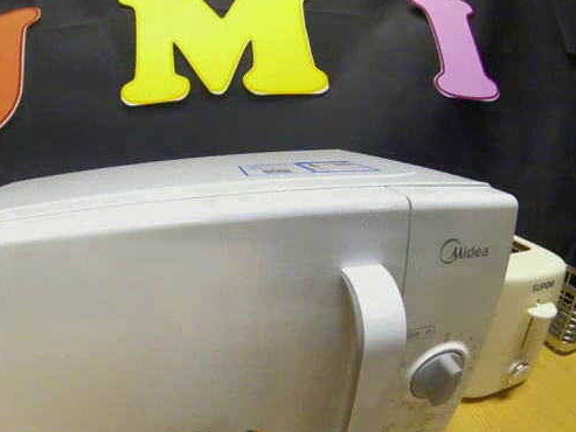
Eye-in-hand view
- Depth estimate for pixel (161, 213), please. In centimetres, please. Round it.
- 14cm
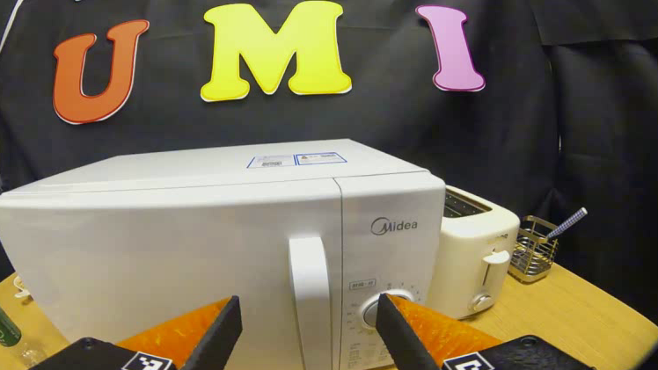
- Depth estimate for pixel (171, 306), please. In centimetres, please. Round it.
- 16cm
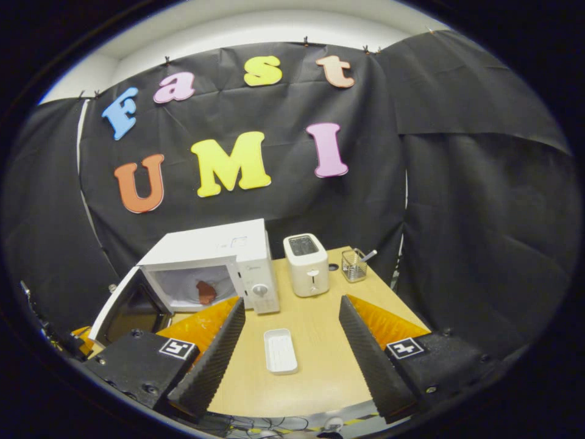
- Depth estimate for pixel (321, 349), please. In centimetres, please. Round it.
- 41cm
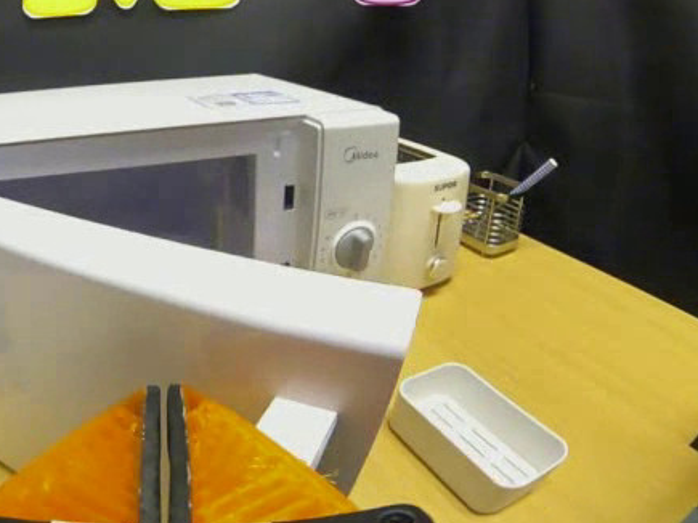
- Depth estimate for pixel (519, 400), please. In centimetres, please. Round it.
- 44cm
